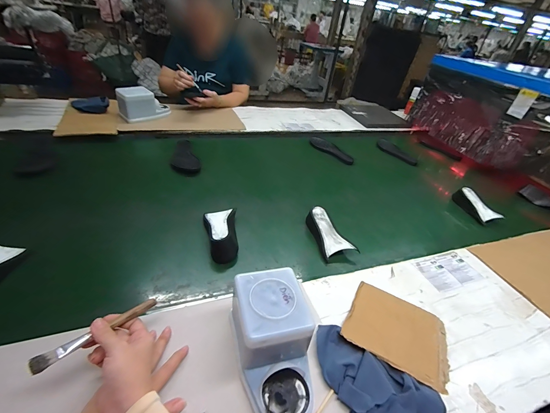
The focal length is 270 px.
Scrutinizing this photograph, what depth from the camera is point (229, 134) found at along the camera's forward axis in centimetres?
113.5

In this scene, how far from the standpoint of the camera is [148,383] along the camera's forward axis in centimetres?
31.8

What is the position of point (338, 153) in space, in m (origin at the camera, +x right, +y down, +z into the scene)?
(0.270, -0.226, 1.151)

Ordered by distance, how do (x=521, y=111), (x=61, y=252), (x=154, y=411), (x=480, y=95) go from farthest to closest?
(x=480, y=95) → (x=521, y=111) → (x=61, y=252) → (x=154, y=411)

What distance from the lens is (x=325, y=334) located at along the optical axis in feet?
1.49

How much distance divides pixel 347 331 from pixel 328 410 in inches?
4.55

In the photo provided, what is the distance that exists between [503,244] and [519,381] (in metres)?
0.38

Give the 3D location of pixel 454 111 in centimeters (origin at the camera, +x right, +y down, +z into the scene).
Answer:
(81.8, -43.5, 124.2)

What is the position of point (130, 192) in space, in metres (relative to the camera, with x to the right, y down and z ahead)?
(-0.419, -0.040, 0.786)

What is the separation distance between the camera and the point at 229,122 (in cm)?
120.1

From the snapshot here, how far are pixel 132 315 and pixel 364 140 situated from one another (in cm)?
119.5

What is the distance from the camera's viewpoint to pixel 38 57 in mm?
904

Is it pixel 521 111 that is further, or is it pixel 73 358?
pixel 521 111

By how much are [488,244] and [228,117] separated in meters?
1.06

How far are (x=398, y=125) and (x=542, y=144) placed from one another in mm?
616

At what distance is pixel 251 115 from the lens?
1334 millimetres

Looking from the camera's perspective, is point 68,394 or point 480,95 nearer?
point 68,394

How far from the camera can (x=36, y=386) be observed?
13.75 inches

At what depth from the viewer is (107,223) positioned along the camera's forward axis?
69.5cm

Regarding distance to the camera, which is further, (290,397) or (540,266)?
(540,266)

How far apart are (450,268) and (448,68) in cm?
109.1

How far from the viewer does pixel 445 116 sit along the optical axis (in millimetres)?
1272

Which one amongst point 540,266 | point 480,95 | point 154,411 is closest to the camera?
point 154,411
